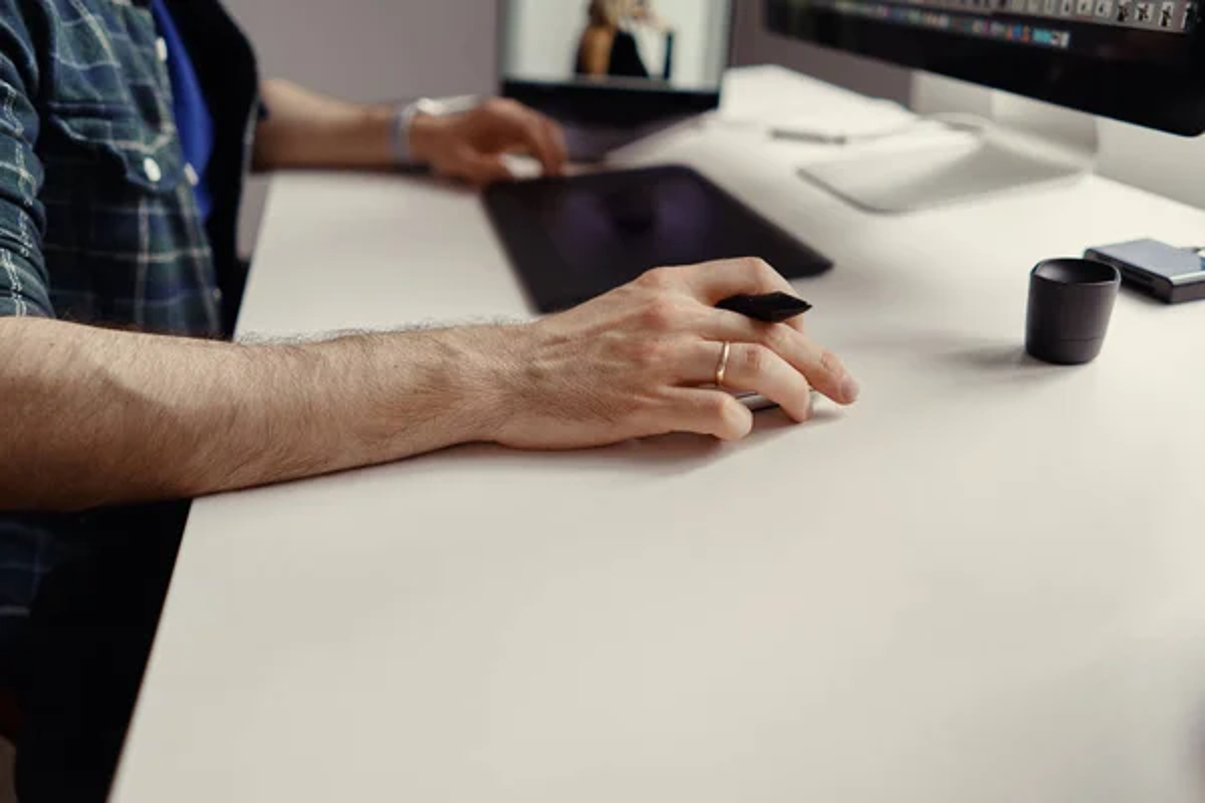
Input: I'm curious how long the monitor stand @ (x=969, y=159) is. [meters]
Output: 0.242 m
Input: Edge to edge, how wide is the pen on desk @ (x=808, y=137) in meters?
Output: 0.009 m
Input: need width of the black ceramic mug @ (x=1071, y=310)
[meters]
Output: 0.066 m
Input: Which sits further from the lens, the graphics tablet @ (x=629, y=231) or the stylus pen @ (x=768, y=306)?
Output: The graphics tablet
